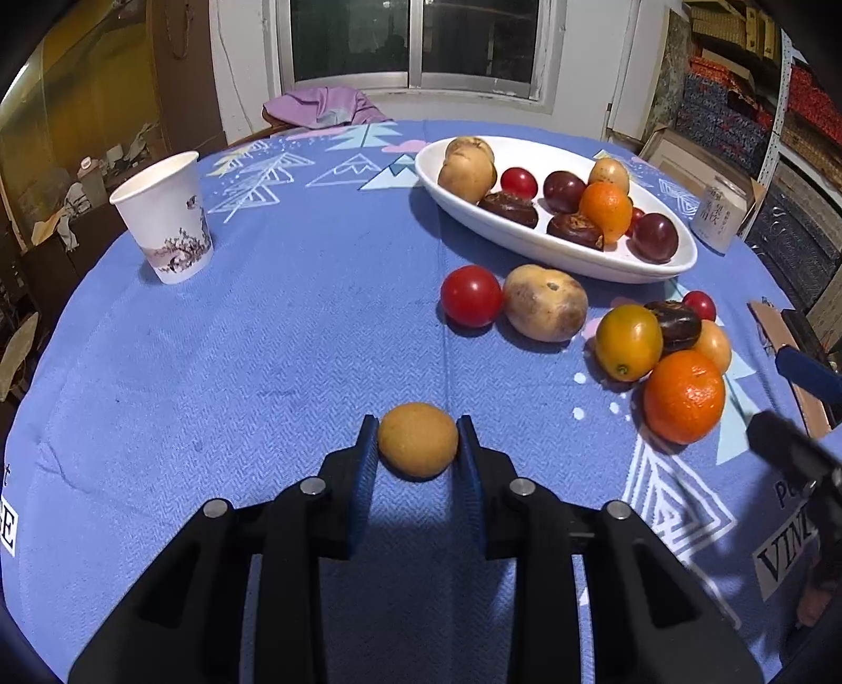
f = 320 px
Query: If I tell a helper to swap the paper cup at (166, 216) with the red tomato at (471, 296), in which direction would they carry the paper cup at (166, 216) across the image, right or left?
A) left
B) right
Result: B
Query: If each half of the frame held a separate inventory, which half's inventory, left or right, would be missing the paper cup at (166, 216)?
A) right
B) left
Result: A
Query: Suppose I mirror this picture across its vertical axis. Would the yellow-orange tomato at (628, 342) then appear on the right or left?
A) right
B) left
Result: B
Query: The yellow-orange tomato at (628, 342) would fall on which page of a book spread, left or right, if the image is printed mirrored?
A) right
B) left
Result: B
